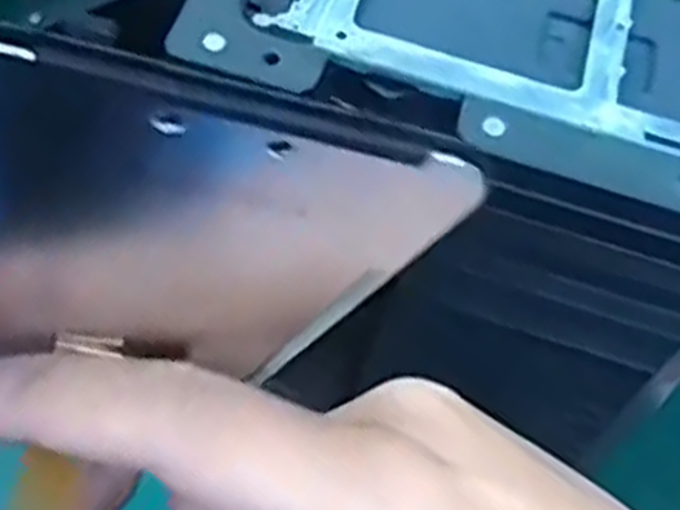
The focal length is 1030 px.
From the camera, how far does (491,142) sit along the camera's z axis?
0.286 metres

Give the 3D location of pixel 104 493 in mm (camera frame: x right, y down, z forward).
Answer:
(-58, 58, 256)

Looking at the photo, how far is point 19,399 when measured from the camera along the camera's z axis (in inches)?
6.94

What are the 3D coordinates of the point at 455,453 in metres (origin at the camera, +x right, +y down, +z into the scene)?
(0.021, 0.037, 0.195)

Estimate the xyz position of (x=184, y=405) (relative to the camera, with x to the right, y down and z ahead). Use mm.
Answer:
(-27, 26, 180)

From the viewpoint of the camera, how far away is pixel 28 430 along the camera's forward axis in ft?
0.580

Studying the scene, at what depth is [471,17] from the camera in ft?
1.038

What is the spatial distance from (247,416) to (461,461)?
4.1cm

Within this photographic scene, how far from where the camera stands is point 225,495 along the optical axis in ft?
0.587

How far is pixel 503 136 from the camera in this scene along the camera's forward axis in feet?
0.941

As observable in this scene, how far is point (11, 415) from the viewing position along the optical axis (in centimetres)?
17.7

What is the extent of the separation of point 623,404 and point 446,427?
19.5 cm

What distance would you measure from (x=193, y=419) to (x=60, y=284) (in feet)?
0.114

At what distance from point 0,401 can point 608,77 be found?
20.5 cm

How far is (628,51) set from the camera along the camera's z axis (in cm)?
31.8

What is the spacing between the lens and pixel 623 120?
299 mm
